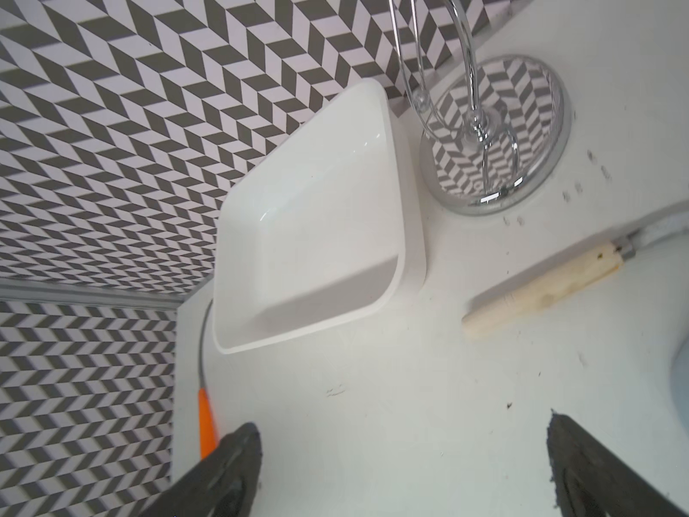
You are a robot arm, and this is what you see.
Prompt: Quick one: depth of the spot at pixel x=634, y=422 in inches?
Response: 6.5

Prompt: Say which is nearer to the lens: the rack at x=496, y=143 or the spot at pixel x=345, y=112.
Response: rack at x=496, y=143

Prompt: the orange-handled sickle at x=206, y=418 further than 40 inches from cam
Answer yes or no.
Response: No

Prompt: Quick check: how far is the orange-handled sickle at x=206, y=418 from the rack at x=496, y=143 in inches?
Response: 23.1

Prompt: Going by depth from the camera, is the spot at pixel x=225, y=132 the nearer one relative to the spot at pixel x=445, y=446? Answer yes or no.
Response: No

